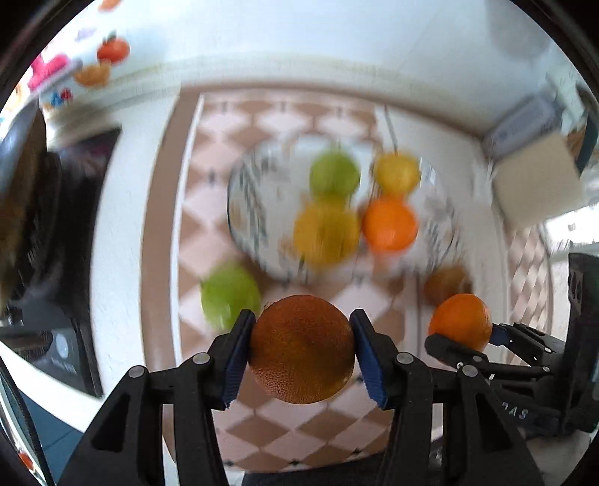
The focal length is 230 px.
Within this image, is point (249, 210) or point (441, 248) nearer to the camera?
point (249, 210)

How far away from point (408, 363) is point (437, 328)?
113 millimetres

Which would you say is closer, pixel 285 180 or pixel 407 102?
pixel 285 180

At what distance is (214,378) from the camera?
2.64 inches

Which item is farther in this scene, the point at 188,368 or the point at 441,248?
the point at 441,248

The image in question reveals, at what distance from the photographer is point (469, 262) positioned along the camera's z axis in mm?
292

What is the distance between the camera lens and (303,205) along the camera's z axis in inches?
9.96

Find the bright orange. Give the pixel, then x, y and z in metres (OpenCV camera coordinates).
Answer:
(461, 322), at (0.122, 0.052, 0.138)

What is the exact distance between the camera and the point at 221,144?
0.848ft

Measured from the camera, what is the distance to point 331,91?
0.302m

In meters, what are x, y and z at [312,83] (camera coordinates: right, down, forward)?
(0.018, -0.273, 0.294)

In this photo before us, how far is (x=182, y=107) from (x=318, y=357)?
36.5cm

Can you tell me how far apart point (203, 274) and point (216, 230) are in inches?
1.95

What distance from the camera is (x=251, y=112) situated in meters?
0.273

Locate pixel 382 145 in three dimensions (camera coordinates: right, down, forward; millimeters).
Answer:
(119, -160, 298)

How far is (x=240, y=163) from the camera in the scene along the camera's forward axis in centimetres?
24.8

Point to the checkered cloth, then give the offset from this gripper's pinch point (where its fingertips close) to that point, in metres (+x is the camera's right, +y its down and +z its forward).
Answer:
(210, 209), offset (-0.103, -0.085, 0.113)

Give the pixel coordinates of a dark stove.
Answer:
(56,232)

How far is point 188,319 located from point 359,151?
0.922 feet

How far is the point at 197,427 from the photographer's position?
0.043 metres
